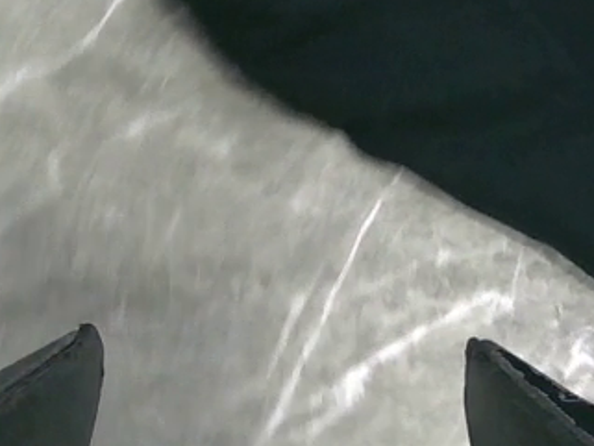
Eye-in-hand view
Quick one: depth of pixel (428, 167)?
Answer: 29.5 cm or so.
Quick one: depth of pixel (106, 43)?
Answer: 23.4 cm or so.
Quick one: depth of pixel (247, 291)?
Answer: 26.5 cm or so.
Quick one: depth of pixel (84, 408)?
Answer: 14.0 cm or so.
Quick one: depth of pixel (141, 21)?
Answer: 23.9 cm or so.
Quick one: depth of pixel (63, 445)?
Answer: 12.6 cm or so.
